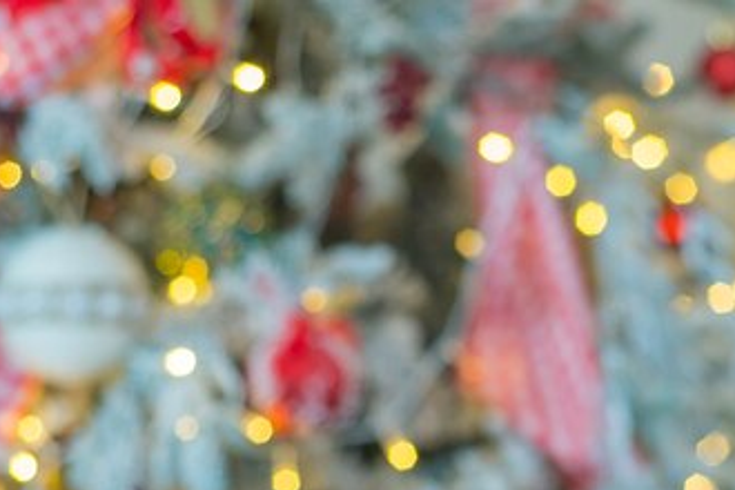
The estimated distance from the red ornament located at column 308, row 370 to the red ribbon decoration located at column 531, row 286 is 0.2 meters.
A gripper closing on the white christmas ornament located at column 67, row 304 needs an opening of about 0.1 meters.
From the lens, the red ribbon decoration located at column 531, row 286 is about 1.8 meters away.
The depth of the white christmas ornament located at column 67, row 304 is 1.6 meters.
